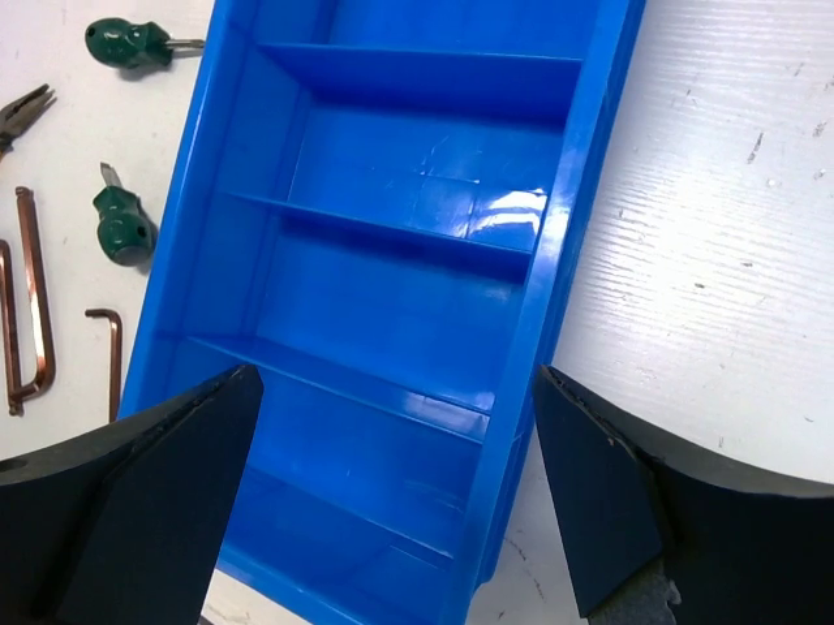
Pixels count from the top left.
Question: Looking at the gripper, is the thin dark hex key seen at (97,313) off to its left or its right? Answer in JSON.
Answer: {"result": "left"}

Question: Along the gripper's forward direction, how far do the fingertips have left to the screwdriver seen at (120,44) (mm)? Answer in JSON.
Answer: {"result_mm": 304}

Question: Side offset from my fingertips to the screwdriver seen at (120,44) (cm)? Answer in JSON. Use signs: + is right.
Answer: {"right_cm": -21.1}

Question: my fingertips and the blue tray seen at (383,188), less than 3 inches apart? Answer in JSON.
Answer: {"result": false}

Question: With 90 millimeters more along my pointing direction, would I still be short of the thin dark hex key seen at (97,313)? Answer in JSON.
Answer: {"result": true}

